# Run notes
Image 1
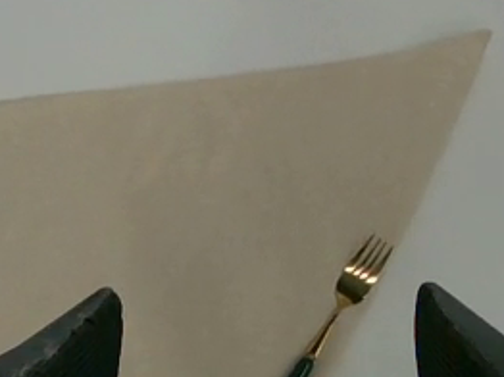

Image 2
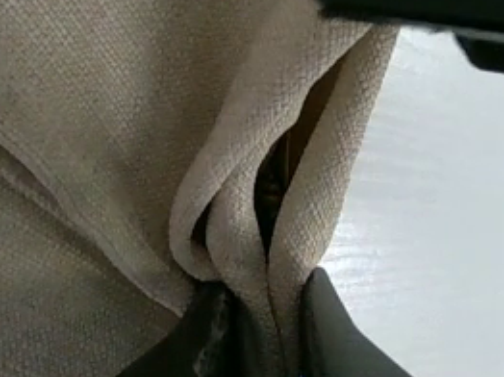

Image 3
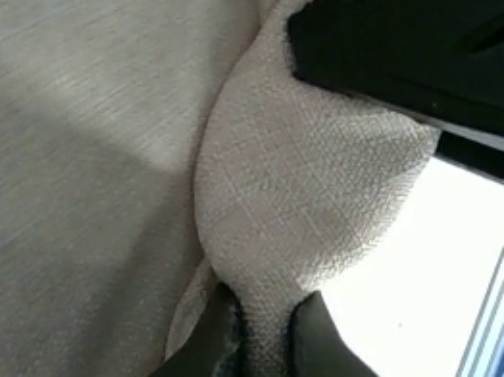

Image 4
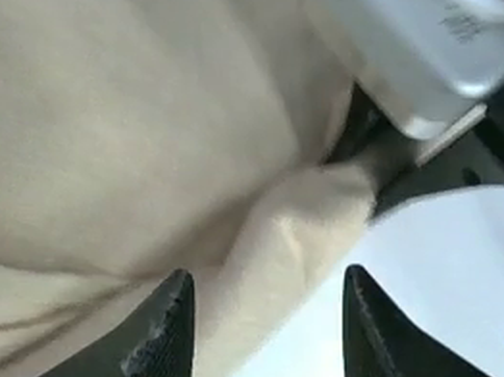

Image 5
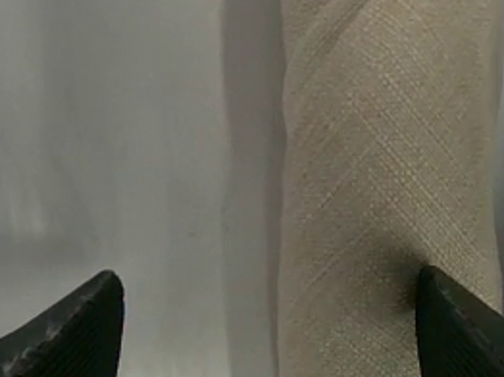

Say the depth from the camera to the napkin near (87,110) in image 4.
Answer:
~250 millimetres.
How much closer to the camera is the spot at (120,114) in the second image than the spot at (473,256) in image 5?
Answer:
32 millimetres.
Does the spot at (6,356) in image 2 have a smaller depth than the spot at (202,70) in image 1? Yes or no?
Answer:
Yes.
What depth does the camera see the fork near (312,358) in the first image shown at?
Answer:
~550 millimetres.
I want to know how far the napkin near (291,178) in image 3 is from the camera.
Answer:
~132 millimetres.
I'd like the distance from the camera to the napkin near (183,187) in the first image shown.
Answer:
~589 millimetres.
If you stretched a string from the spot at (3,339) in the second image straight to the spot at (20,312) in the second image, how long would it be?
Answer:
~5 millimetres.
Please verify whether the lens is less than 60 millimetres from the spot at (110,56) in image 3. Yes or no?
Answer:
No.
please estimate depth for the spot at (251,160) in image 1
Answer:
~609 millimetres.
